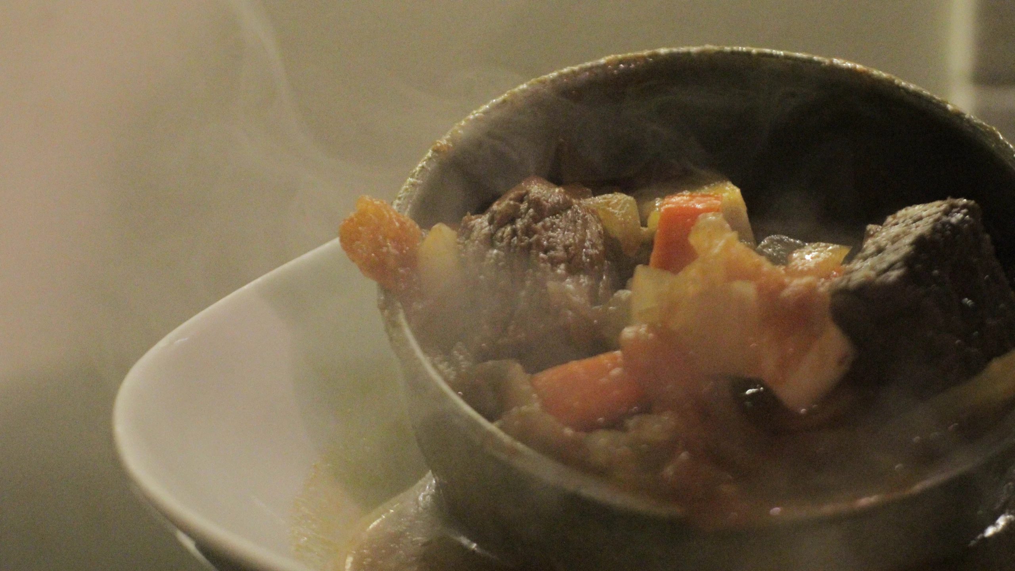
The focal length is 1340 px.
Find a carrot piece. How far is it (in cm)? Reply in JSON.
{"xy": [588, 391], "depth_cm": 22.1}
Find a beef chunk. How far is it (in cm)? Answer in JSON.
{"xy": [535, 276], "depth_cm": 24.0}
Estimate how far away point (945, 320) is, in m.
0.207
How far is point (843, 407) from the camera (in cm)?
21.1
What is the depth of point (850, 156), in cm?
27.5
